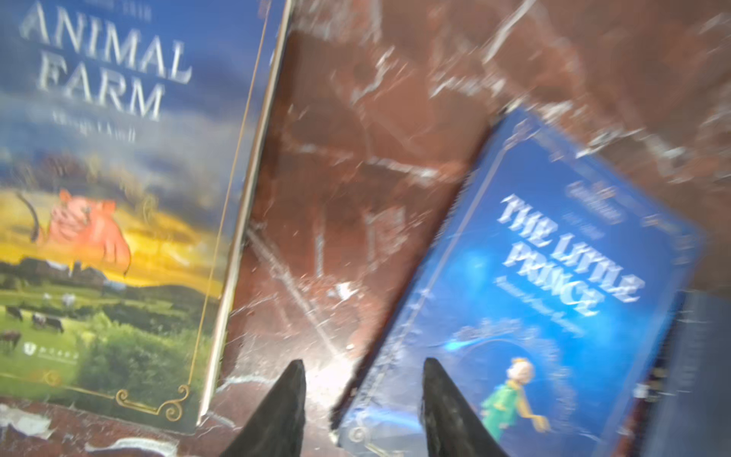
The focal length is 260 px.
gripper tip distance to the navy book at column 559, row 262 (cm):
13.7
